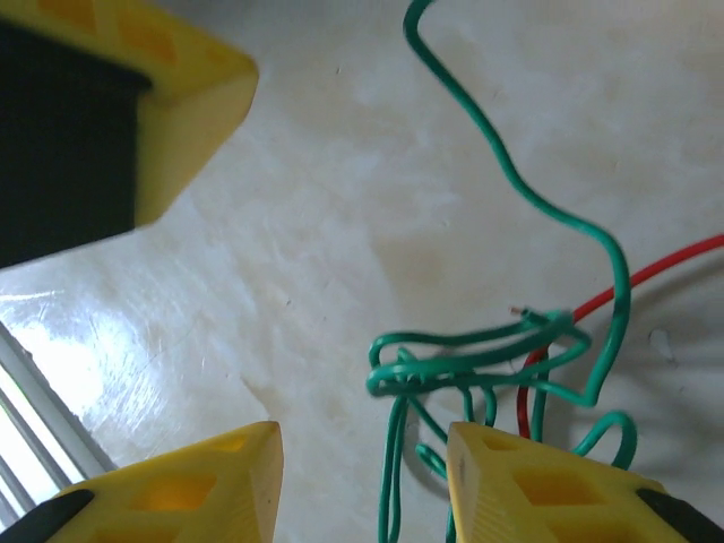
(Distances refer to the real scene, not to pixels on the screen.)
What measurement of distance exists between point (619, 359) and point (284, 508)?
13.4cm

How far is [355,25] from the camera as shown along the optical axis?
0.16 meters

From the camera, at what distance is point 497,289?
14.4cm

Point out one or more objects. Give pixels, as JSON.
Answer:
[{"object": "red strand", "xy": [668, 266]}]

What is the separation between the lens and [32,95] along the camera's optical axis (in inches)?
2.22

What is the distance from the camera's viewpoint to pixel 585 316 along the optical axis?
0.441 feet

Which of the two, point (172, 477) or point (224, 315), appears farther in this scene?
point (224, 315)

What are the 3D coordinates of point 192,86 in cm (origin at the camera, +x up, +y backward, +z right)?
(3.3, -7.6, -2.9)

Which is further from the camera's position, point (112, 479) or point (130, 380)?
point (130, 380)

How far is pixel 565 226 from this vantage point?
5.36 inches

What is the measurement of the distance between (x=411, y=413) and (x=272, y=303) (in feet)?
0.22

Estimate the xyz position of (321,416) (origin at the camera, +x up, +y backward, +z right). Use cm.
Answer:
(-5.3, -16.8, -1.5)

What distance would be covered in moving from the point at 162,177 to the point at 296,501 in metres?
0.14

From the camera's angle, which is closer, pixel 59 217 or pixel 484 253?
pixel 59 217

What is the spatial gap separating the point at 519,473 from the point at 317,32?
159 millimetres

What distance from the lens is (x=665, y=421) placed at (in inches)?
5.06

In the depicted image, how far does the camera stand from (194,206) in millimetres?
186

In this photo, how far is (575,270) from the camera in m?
0.14
